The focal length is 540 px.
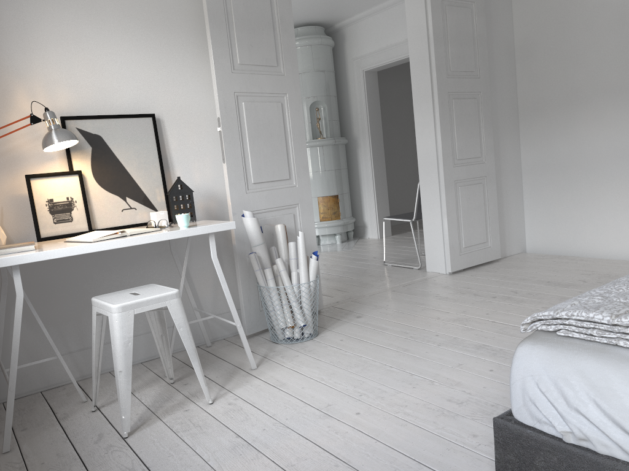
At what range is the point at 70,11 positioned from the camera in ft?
9.30

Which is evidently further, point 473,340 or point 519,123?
point 519,123

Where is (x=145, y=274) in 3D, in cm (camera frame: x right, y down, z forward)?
(-96, 23, 311)

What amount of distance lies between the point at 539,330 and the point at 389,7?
18.6ft

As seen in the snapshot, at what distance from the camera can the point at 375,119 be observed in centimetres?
697

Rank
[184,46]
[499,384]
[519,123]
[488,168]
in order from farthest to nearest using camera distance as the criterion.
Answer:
[519,123], [488,168], [184,46], [499,384]

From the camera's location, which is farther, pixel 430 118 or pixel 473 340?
pixel 430 118

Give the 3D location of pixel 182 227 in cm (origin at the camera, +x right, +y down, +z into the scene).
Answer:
(-63, -3, 259)

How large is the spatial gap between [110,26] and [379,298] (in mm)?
2475

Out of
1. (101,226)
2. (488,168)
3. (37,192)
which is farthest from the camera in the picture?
(488,168)

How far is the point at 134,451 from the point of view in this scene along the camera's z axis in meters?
2.08

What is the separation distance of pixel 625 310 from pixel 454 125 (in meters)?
3.40

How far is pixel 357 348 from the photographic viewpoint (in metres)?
2.96

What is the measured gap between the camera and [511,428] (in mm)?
1354

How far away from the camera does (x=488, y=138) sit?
4707 millimetres

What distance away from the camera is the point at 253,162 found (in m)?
3.34

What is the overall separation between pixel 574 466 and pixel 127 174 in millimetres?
2514

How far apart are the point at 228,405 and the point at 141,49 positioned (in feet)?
6.54

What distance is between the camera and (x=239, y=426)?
7.18 feet

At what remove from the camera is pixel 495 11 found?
480 cm

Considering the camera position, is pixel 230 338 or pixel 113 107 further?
pixel 230 338

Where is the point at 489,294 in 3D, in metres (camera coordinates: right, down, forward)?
(1.23, 0.42, 3.81)

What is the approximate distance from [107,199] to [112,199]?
3 centimetres
